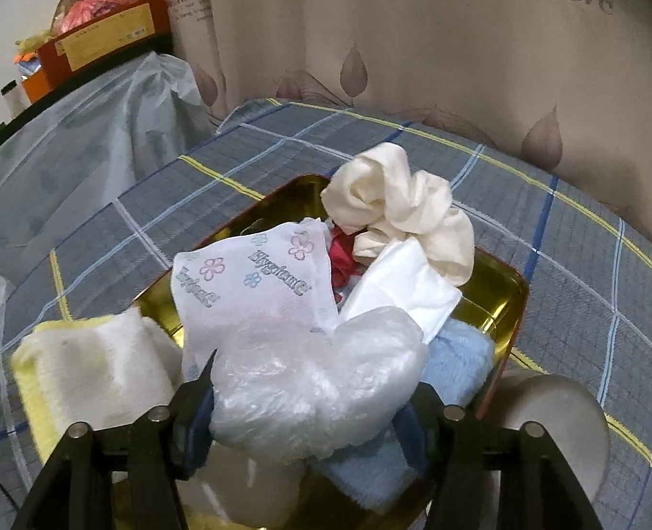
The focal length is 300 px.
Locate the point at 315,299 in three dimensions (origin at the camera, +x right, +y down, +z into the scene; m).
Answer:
(-0.004, 0.015, 0.128)

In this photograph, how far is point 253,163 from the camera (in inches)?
12.78

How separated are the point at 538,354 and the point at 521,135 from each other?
0.26 metres

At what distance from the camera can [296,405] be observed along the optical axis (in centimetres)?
7.8

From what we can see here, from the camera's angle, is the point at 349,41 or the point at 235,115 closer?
the point at 349,41

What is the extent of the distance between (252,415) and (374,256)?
0.10 metres

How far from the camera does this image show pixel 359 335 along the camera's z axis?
0.308 ft

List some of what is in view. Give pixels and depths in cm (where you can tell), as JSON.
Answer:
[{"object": "light blue towel", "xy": [460, 352], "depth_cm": 13.4}, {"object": "gold tray", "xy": [505, 299], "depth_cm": 15.6}, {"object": "folded white-and-yellow towel", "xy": [91, 376], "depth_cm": 8.2}, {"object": "flower-printed tissue packet", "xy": [254, 285], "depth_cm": 13.1}, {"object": "cream scrunchie", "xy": [402, 208], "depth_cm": 14.4}, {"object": "crumpled clear plastic bag", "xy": [320, 376]}]

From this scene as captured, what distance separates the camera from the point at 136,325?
106mm

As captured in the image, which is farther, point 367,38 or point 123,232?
point 367,38

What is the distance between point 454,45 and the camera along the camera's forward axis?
9.91 inches

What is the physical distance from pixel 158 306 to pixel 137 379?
75 millimetres

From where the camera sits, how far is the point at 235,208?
271 mm

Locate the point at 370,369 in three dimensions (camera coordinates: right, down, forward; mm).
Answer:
(14, 31, 83)

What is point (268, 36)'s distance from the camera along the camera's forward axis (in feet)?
1.24

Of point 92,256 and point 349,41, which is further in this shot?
point 349,41

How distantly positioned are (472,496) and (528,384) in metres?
0.11

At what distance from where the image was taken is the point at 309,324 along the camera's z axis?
12.4 centimetres
